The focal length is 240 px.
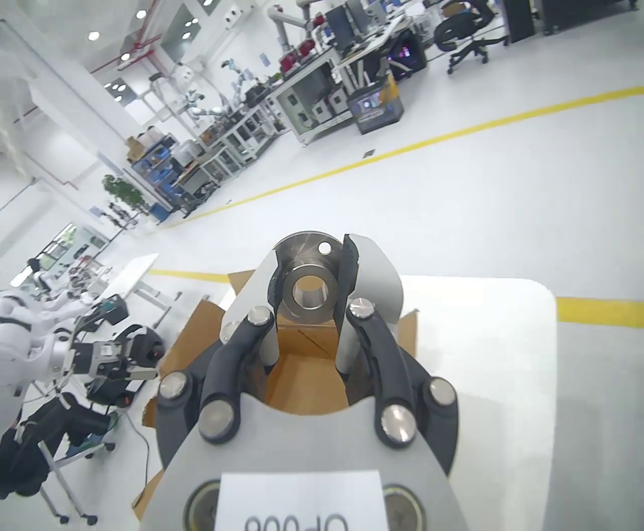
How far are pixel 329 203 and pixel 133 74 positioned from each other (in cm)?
638.4

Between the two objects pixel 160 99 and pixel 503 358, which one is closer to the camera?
pixel 503 358

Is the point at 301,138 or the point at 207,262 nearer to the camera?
the point at 207,262

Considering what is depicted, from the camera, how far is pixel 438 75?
9.060 feet

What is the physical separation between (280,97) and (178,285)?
2.88 meters

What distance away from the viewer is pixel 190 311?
2300mm

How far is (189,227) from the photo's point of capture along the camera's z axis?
14.074ft

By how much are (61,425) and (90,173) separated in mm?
5929

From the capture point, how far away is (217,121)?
15.289 ft

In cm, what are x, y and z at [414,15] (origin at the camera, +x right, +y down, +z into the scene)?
(142.9, -348.6, 320.7)

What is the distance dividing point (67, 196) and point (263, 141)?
462.6 centimetres

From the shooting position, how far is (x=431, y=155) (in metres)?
1.86

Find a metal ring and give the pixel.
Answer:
(307, 290)

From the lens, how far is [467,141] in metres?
1.74

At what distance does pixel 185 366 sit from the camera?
1.436ft

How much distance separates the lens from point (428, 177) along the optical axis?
5.631 ft

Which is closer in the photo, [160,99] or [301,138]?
[301,138]

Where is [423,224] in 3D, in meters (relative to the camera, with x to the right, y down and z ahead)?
(0.661, -0.195, 1.465)
